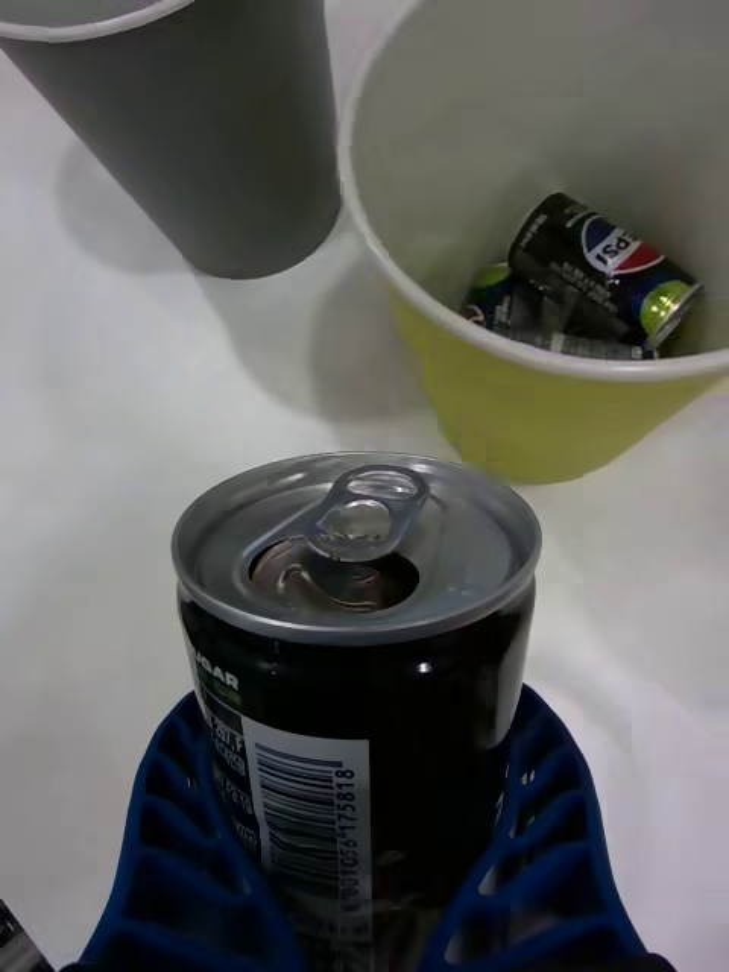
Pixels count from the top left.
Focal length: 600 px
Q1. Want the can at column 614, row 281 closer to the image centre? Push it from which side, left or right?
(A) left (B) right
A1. B

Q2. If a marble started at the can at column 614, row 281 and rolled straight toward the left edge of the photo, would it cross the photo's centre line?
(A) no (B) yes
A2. B

